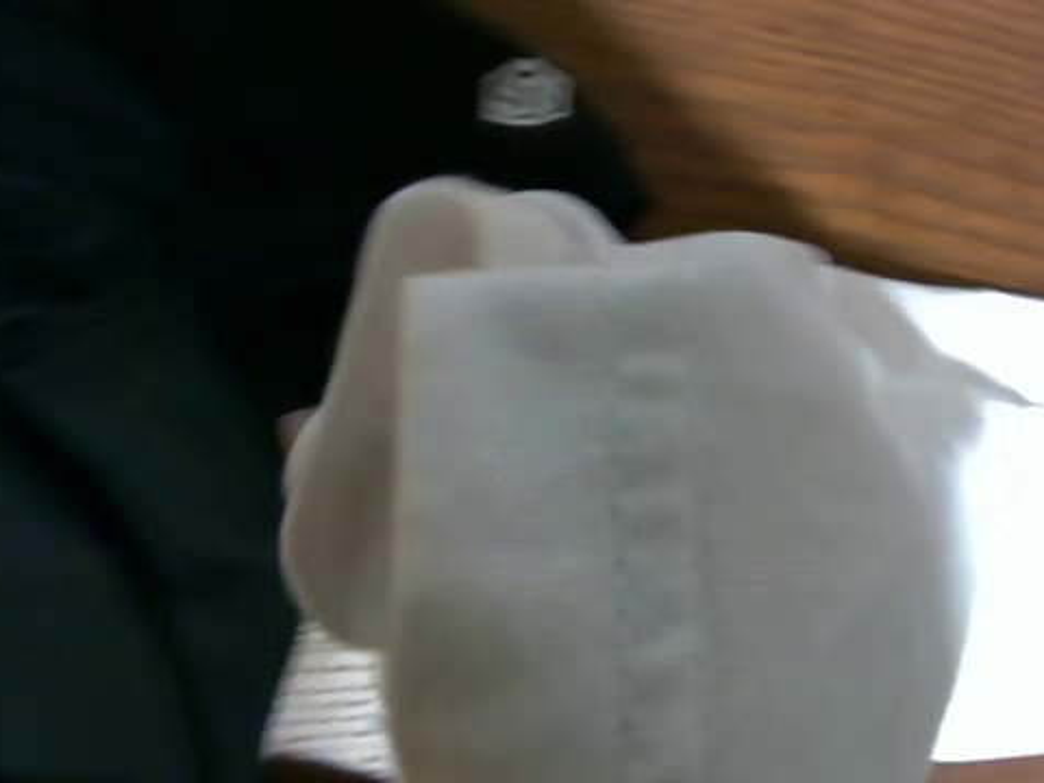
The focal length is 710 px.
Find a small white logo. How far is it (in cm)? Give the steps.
Pixel: (527, 88)
Edges: (481, 92), (573, 92)
Size in the image = 573 - 481 = 92 px
True size ≈ 2.2 cm
Distance = focal length · true size / size in the image = 710 · 2.2 / 92 = 17.0 cm
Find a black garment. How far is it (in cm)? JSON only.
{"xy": [168, 142], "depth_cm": 14.0}
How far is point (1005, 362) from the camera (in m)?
0.234
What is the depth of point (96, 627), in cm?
15.6
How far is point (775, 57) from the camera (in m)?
0.205
